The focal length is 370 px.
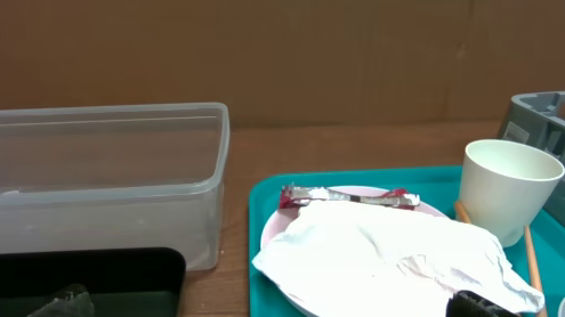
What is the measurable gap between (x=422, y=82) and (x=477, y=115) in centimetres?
12.3

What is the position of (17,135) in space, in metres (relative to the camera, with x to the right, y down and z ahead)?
(-0.308, -0.027, 0.419)

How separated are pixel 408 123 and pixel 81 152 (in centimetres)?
49.4

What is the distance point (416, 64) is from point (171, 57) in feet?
1.23

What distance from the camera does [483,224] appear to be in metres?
0.34

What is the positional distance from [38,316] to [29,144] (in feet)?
1.43

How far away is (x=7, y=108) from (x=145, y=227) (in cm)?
47.8

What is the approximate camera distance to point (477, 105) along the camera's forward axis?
0.63 meters

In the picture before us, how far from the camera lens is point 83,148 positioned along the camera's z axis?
434mm

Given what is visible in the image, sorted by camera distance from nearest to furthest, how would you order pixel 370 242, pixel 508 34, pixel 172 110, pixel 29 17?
pixel 370 242, pixel 172 110, pixel 29 17, pixel 508 34

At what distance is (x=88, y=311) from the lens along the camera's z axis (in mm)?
91

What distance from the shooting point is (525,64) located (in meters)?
0.60

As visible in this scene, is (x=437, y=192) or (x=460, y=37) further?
(x=460, y=37)

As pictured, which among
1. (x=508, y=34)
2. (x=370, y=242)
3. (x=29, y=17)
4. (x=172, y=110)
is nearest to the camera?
(x=370, y=242)

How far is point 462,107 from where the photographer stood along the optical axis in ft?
2.07

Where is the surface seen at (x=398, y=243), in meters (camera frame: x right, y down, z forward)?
(0.093, 0.068, 0.297)

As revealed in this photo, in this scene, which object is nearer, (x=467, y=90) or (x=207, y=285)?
(x=207, y=285)

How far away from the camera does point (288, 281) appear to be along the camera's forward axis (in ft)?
0.92

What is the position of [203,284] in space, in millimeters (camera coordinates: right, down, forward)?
(-68, 109, 315)

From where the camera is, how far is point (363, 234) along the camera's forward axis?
11.81 inches

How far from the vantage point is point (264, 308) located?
287 millimetres

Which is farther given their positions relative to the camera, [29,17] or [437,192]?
[29,17]

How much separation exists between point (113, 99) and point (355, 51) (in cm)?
38.8
